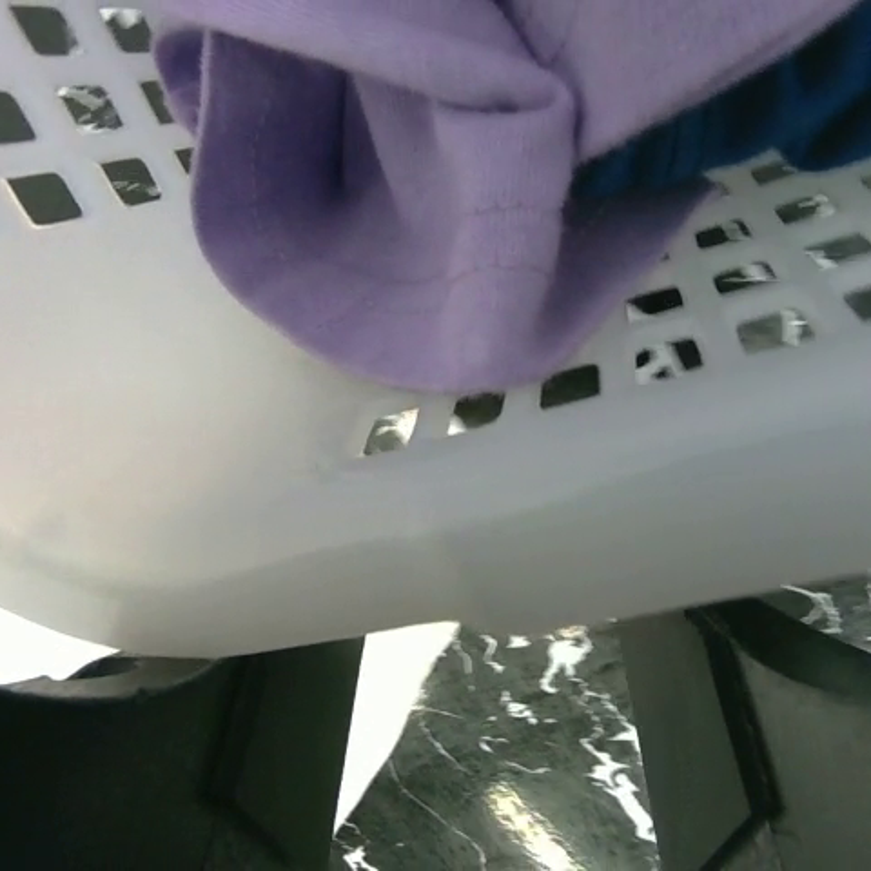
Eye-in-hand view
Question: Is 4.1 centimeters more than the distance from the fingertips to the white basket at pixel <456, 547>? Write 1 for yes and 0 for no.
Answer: 0

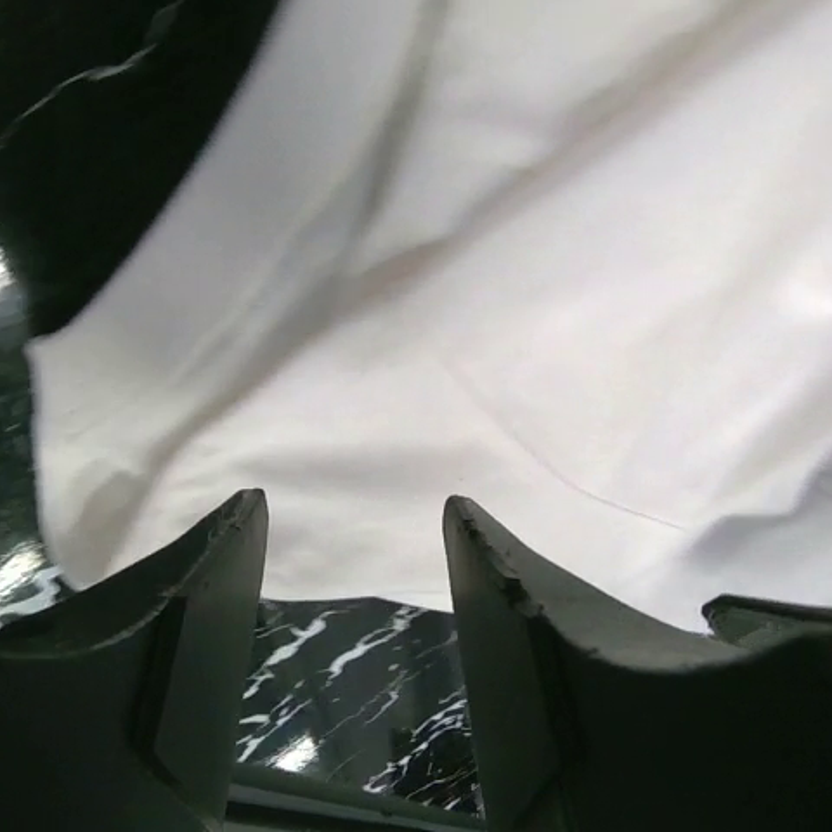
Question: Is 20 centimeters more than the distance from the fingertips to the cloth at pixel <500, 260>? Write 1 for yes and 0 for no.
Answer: 1

